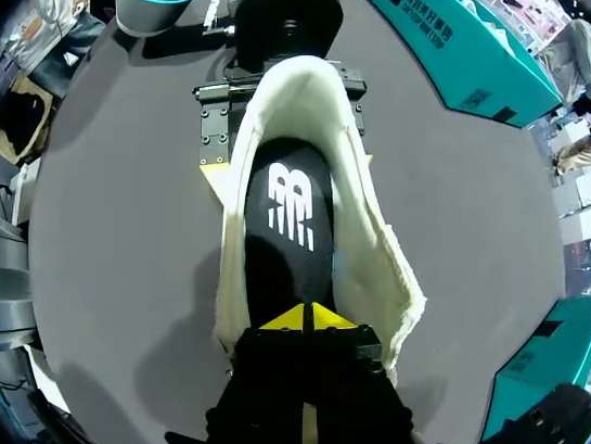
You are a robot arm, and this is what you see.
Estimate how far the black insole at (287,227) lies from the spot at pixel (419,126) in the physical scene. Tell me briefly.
Going straight from the spot at pixel (419,126) to the black insole at (287,227) covers 216 mm.
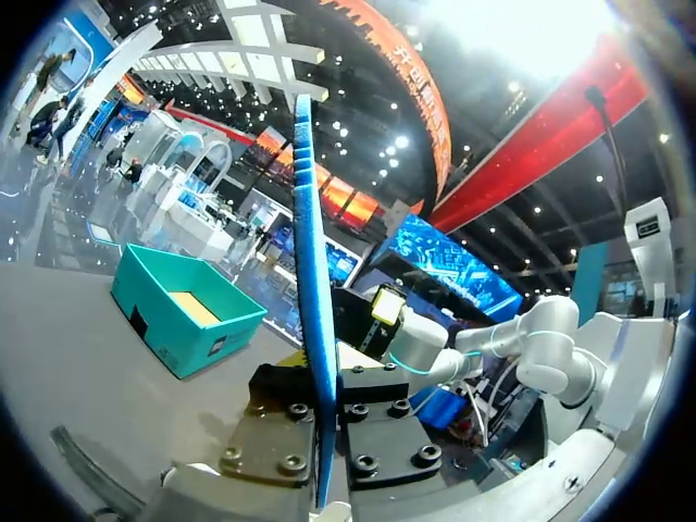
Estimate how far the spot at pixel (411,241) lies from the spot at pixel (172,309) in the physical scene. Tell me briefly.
Going straight from the spot at pixel (172,309) to the spot at pixel (411,241) covers 2626 mm.
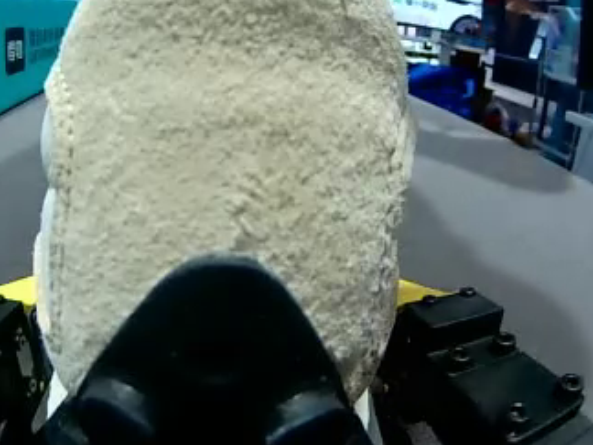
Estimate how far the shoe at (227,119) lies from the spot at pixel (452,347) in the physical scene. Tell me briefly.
Going straight from the spot at pixel (452,347) to the shoe at (227,119) covers 66 mm.
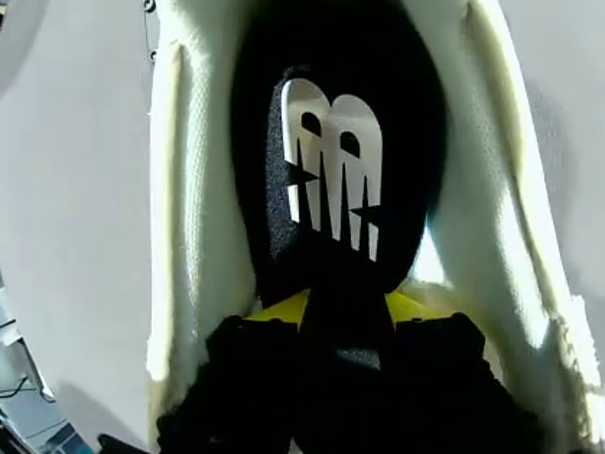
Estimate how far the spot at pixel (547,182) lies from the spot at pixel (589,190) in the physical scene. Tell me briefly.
Going straight from the spot at pixel (589,190) to the spot at pixel (547,182) covers 33 mm.
